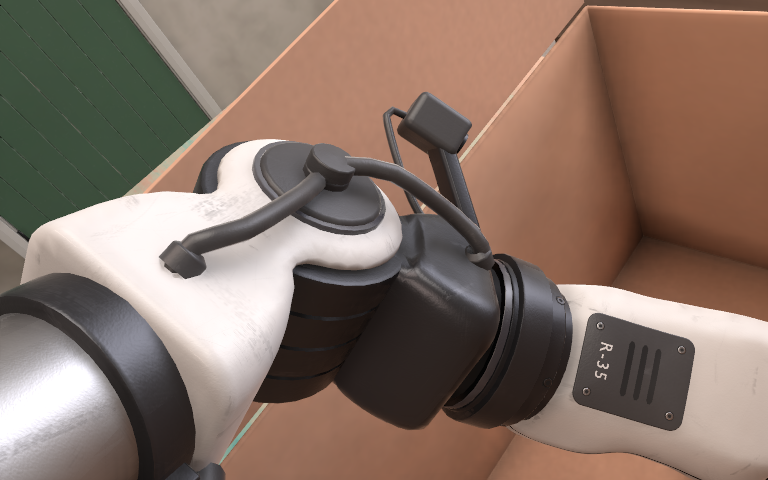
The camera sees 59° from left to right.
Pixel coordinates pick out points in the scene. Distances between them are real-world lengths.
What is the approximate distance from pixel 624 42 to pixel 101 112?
2276 millimetres

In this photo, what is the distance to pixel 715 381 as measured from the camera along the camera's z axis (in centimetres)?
24.4

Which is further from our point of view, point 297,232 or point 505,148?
point 505,148

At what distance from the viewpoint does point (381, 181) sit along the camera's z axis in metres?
0.383

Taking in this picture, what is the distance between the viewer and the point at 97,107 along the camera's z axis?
2.387 metres

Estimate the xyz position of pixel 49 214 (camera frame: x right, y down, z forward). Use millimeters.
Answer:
(-1205, -92, 2431)

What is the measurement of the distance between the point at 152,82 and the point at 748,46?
235.5 centimetres

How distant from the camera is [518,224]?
48.9cm

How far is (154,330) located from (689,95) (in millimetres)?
441

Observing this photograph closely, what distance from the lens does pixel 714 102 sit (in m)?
0.471

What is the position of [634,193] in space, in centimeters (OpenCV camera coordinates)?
(22.5, -4.2, 60.5)

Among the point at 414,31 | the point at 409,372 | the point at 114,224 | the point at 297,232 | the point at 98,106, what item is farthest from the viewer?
the point at 98,106

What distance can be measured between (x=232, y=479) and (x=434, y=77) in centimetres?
25.0

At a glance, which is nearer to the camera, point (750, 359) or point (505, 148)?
point (750, 359)

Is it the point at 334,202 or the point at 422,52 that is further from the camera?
the point at 422,52

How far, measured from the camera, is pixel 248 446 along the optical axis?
1.187ft

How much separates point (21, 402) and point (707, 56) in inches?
17.71

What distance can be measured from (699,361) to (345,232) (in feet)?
0.464

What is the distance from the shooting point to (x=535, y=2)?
0.438 metres

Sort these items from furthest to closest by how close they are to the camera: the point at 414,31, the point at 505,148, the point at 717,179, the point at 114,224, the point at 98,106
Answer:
the point at 98,106 → the point at 717,179 → the point at 505,148 → the point at 414,31 → the point at 114,224

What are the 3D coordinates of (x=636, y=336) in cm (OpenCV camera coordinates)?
(9.2, 3.5, 24.7)

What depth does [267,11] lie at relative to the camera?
2734 mm

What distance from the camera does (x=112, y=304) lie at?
0.152m
